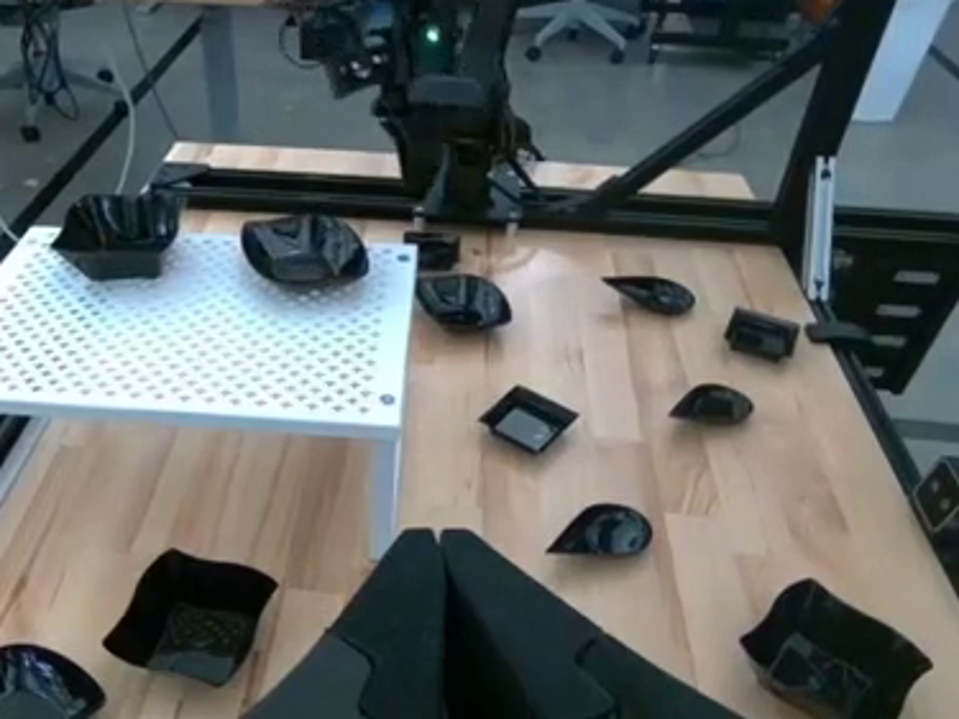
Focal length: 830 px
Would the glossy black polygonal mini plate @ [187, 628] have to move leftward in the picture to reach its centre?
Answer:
no
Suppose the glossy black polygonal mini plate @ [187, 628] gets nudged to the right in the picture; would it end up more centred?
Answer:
yes
